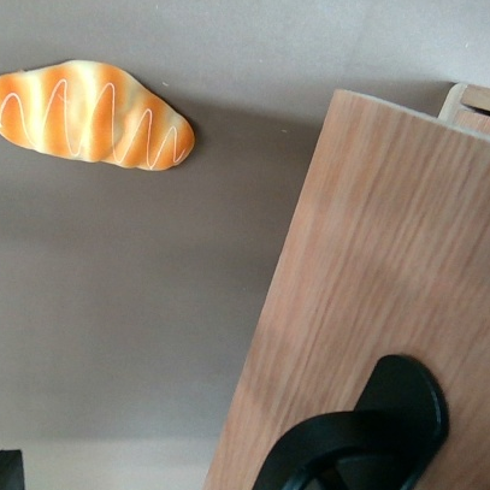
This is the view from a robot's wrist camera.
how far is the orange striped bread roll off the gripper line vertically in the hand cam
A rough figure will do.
up 14cm
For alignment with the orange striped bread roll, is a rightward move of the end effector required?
no
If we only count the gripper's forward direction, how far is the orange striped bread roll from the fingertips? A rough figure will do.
14cm
